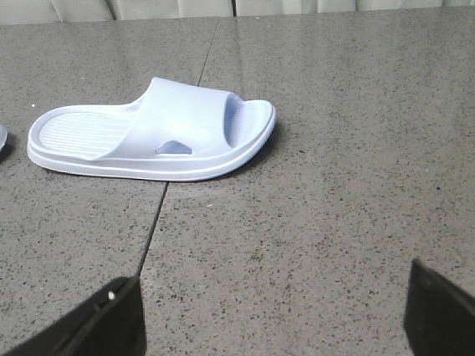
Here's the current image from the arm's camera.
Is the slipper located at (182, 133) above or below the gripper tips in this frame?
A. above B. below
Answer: A.
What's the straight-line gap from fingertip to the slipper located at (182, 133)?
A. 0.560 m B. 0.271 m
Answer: B.
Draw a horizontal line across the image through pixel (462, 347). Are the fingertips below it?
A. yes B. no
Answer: B.
